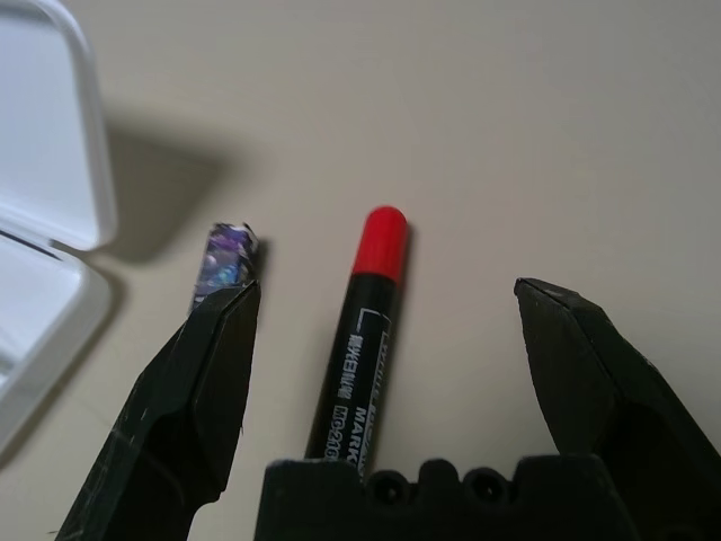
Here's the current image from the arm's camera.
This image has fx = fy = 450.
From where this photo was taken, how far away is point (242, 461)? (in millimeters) 138
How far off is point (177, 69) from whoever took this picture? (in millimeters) 245
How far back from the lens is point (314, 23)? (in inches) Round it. 10
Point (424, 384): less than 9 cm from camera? no
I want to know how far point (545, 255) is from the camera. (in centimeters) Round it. 16
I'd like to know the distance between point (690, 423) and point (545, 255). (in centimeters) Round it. 9
